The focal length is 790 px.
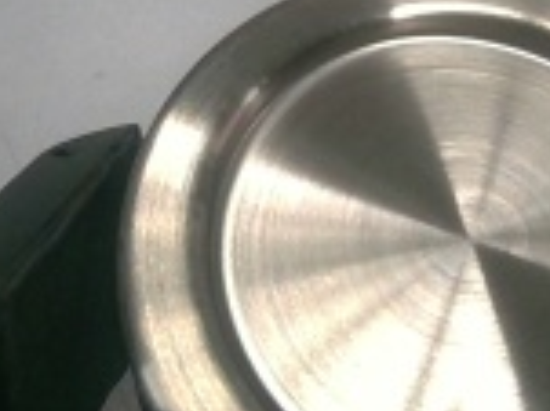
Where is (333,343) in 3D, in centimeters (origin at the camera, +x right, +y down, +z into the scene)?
(0.5, 1.2, 7.1)

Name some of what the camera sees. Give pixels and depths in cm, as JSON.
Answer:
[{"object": "lid", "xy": [460, 274], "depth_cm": 7.2}]

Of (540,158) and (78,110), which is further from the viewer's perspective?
(78,110)

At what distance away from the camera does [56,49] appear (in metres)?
0.12

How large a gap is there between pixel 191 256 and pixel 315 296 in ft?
0.04

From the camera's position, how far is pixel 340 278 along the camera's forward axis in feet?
0.24

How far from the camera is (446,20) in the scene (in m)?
0.08

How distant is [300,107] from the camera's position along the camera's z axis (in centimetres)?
7.9

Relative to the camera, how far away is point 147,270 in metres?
0.07

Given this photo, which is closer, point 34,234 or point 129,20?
point 34,234

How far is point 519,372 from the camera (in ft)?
0.23

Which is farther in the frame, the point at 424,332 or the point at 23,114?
the point at 23,114

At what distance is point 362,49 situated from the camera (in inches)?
3.20

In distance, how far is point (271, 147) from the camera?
0.08 metres

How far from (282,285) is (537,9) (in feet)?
0.13

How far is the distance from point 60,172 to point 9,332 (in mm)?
22

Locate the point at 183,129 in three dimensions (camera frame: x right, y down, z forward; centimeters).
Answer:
(-0.9, -0.8, 7.8)
